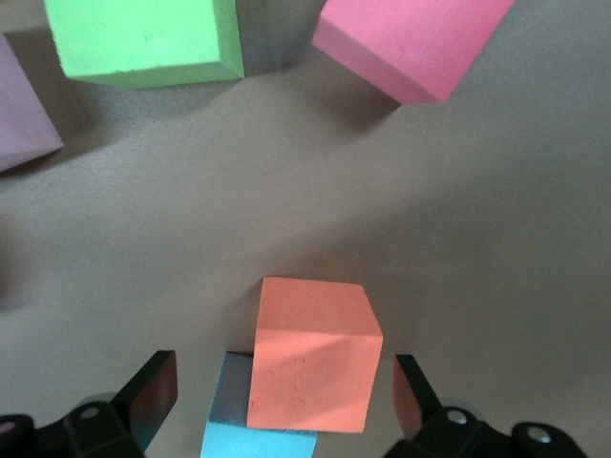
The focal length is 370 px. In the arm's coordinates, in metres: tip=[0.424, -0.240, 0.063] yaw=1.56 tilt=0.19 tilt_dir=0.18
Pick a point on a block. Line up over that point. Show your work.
Block: at (319, 334)
Going straight down, the gripper lands at: (285, 355)
Offset right in the image: about 0.017 m
Offset up in the image: about 0.010 m
Image right, in the arm's axes = (cos(yaw), sin(yaw)) = (cos(1.56), sin(1.56)) = (0.011, 1.000)
Image up, in the arm's axes = (-sin(yaw), cos(yaw)) = (-1.000, 0.011)
Move = offset right * image right + offset up * image up = 0.017 * (0.011, 1.000) + 0.010 * (-1.000, 0.011) = (-0.010, 0.017) m
New position = tip + move = (0.424, -0.240) + (-0.010, 0.017) = (0.414, -0.223) m
Distance to move = sqrt((-0.010)^2 + 0.017^2) = 0.01972 m
Lined up before moving (within 0.02 m)? 0.01972 < 0.02, so yes
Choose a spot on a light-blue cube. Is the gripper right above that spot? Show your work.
Light-blue cube: at (227, 438)
Going straight down, the gripper lands at: (285, 355)
Offset right in the image: about -0.032 m
Offset up in the image: about -0.049 m
Image right, in the arm's axes = (cos(yaw), sin(yaw)) = (cos(1.56), sin(1.56)) = (0.011, 1.000)
Image up, in the arm's axes = (-sin(yaw), cos(yaw)) = (-1.000, 0.011)
Move = offset right * image right + offset up * image up = -0.032 * (0.011, 1.000) + (-0.049) * (-1.000, 0.011) = (0.049, -0.033) m
New position = tip + move = (0.424, -0.240) + (0.049, -0.033) = (0.473, -0.273) m
Distance to move = sqrt(0.049^2 + (-0.033)^2) = 0.059 m
Lined up (within 0.02 m)? 0.059 >= 0.02, so no
